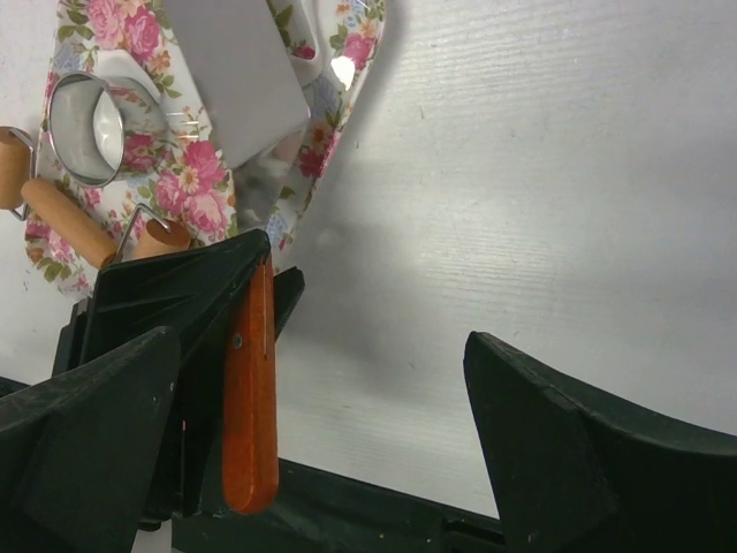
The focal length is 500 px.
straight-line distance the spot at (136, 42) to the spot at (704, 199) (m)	0.32
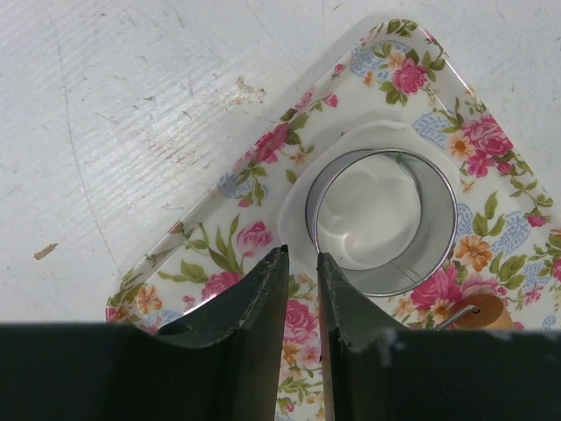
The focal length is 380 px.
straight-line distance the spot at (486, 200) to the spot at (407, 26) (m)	0.11
